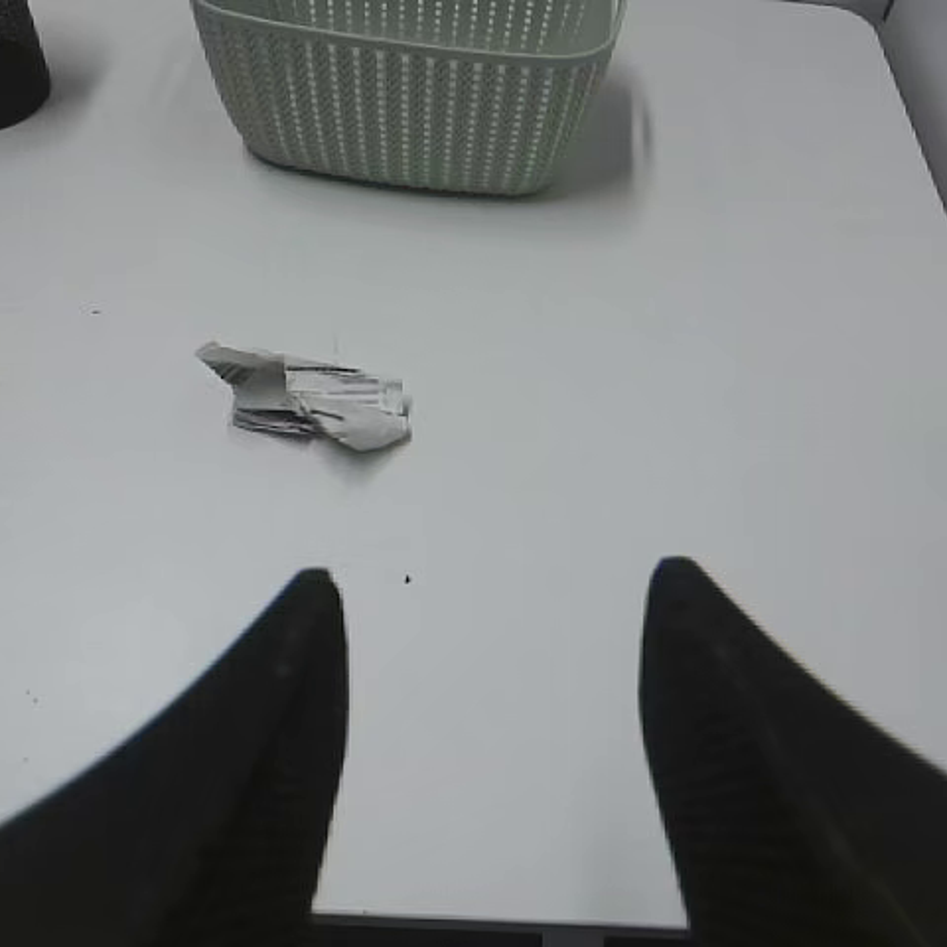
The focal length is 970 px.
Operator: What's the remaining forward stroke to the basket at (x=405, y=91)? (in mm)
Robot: 372 mm
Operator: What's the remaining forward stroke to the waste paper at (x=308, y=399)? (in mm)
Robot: 275 mm
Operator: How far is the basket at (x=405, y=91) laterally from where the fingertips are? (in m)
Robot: 0.035 m left
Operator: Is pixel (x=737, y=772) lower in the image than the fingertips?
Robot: yes
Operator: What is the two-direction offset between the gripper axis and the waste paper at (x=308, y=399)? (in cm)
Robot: 7.4 cm left, 7.8 cm down
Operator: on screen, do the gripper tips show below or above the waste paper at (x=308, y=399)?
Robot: below
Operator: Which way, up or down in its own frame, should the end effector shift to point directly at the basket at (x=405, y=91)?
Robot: up
